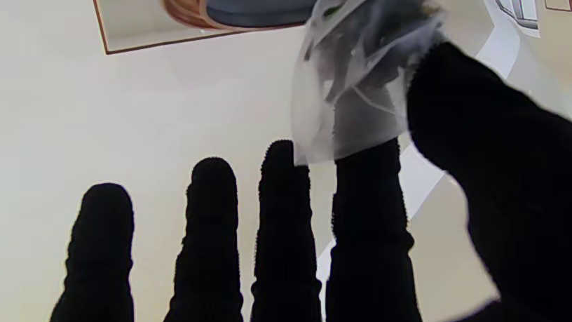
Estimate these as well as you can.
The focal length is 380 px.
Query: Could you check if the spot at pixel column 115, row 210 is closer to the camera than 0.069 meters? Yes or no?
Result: No.
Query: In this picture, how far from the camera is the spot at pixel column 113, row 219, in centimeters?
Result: The depth is 12.9 centimeters.
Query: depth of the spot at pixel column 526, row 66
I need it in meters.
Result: I'd estimate 0.476 meters.
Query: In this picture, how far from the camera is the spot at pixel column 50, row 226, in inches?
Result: Around 12.6 inches.
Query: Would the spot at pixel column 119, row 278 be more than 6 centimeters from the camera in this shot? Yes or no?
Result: Yes.
